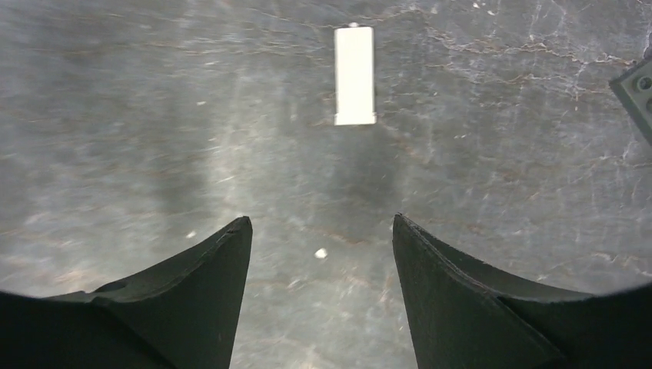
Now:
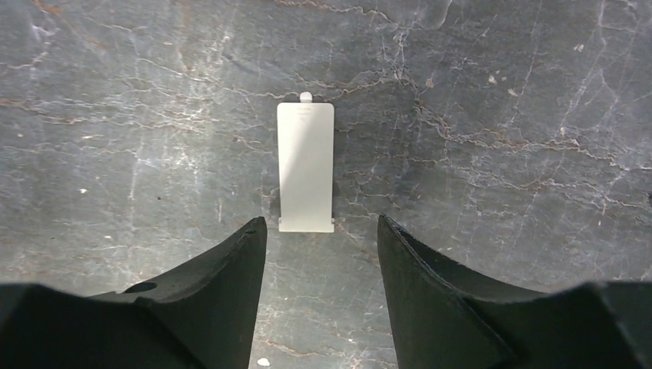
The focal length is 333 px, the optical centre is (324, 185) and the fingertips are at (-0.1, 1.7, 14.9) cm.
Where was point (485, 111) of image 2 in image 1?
[474, 27]
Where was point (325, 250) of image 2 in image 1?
[370, 141]
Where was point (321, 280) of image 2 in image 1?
[367, 169]
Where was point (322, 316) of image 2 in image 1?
[369, 203]
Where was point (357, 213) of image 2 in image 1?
[392, 109]
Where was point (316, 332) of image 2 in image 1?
[364, 220]
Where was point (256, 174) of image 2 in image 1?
[320, 83]
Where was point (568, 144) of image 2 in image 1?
[538, 47]
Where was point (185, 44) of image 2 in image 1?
out of view
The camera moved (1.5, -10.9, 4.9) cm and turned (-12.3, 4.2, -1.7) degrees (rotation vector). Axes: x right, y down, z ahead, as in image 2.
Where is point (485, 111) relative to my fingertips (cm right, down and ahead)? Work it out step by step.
Match in image 1: (474, 27)
Lens distortion: small
Without the rotation = (474, 27) rotated by (12.3, -4.2, 1.7) degrees = (470, -60)
Parallax in y = -60 - 111 = -171 px
Pixels from centre = -60 - 185 = -245 px
Depth = (focal length · move down - pixels from centre · move ahead) / parallax = (333 · (-10.9) - (-245) · 4.9) / (-171) = (-3629.7 - (-1200.5)) / (-171) = -2429.2 / (-171) = 14.2 cm
Right of the camera = (x - centre x) · depth / focal length = (485 - 324) · 14.2 / 333 = 6.9 cm
Down from the camera = (y - centre y) · depth / focal length = (111 - 185) · 14.2 / 333 = -3.2 cm
From the fingertips = (right, down, depth) - fingertips = (6.9, -3.2, 14.2) - (-0.1, 1.7, 14.9) = (7.0, -4.9, -0.7) cm
Would the fingertips close on that exact spot? no
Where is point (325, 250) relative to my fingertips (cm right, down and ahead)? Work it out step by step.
Match in image 1: (370, 141)
Lens distortion: small
Without the rotation = (370, 141) rotated by (12.3, -4.2, 1.7) degrees = (349, 67)
Parallax in y = 67 - 250 = -183 px
Pixels from centre = 67 - 185 = -118 px
Depth = (focal length · move down - pixels from centre · move ahead) / parallax = (333 · (-10.9) - (-118) · 4.9) / (-183) = (-3629.7 - (-578.2)) / (-183) = -3051.5 / (-183) = 16.7 cm
Right of the camera = (x - centre x) · depth / focal length = (325 - 324) · 16.7 / 333 = 0.1 cm
Down from the camera = (y - centre y) · depth / focal length = (250 - 185) · 16.7 / 333 = 3.3 cm
From the fingertips = (right, down, depth) - fingertips = (0.1, 3.3, 16.7) - (-0.1, 1.7, 14.9) = (0.2, 1.6, 1.8) cm
Would the fingertips close on that exact spot? no
